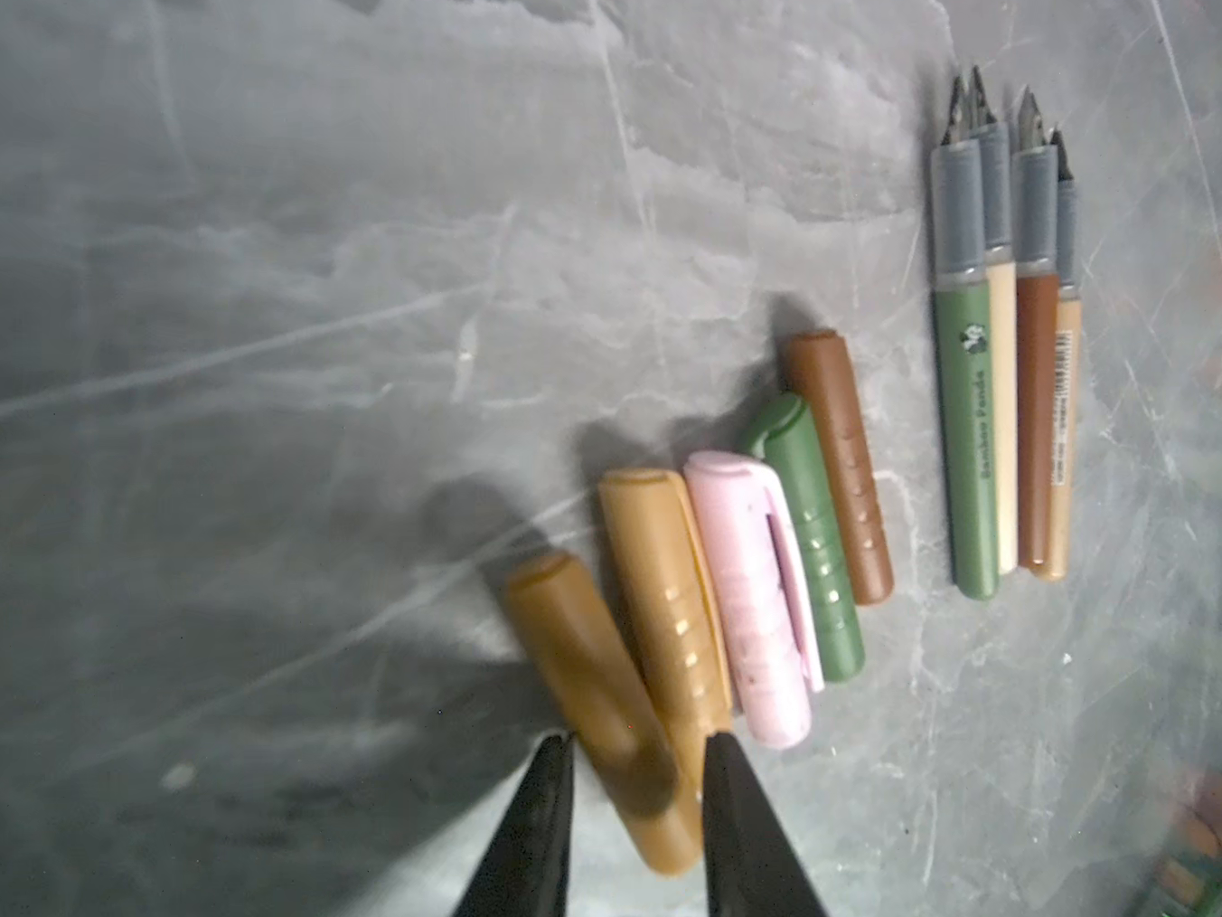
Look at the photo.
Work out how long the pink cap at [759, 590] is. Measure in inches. 2.3
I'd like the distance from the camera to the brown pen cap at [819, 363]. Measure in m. 0.116
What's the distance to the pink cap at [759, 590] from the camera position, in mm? 111
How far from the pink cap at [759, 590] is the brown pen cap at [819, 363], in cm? 4.1
